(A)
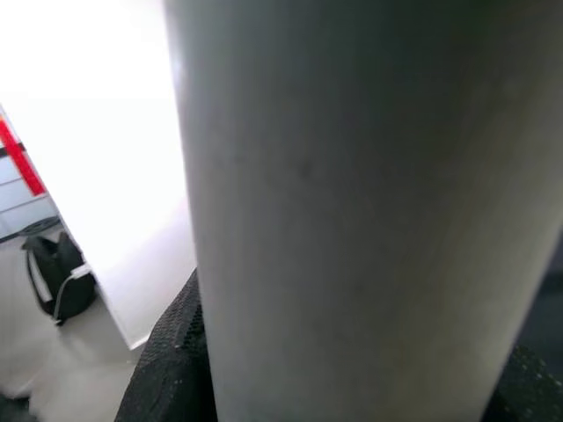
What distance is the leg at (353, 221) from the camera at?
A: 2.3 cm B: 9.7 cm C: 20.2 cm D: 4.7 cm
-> D: 4.7 cm
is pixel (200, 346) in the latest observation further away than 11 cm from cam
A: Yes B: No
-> B: No
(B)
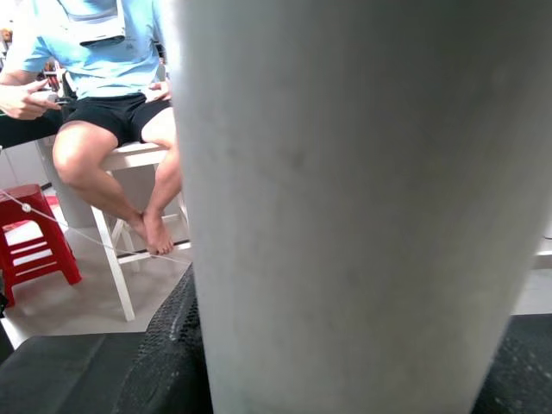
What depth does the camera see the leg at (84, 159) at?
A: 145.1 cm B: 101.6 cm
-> B: 101.6 cm
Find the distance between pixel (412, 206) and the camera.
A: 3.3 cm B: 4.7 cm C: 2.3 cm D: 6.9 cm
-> B: 4.7 cm
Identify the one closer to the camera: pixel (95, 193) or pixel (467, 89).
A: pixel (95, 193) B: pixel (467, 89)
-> B: pixel (467, 89)
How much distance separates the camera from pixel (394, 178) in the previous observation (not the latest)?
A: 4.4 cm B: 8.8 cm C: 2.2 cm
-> A: 4.4 cm
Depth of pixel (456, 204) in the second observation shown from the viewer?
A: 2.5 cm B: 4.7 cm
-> B: 4.7 cm
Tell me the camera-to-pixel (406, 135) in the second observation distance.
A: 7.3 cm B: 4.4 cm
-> B: 4.4 cm
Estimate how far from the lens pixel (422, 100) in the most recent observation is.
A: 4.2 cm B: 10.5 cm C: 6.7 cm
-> A: 4.2 cm
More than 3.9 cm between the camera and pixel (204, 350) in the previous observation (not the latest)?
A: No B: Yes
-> B: Yes
